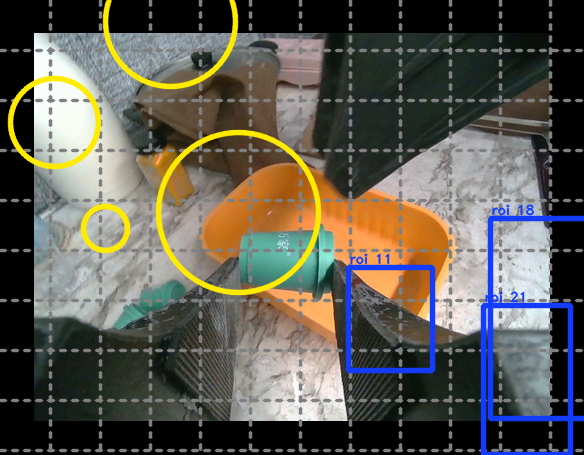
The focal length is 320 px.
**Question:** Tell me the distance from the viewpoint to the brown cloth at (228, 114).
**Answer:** Approximately 421 mm

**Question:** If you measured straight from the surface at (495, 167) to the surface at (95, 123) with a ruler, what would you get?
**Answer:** Approximately 561 mm

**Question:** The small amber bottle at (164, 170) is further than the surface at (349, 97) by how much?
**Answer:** Approximately 321 mm

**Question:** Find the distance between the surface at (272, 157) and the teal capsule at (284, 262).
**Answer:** Approximately 298 mm

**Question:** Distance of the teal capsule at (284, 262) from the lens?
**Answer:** Approximately 140 mm

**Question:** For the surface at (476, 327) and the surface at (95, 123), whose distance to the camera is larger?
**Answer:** The surface at (95, 123)

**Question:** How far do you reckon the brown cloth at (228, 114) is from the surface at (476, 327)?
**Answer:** Approximately 380 mm

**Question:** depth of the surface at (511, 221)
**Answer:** Approximately 378 mm

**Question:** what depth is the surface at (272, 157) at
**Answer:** Approximately 416 mm

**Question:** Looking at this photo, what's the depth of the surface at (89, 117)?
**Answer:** Approximately 421 mm

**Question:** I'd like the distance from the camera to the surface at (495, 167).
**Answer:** Approximately 442 mm

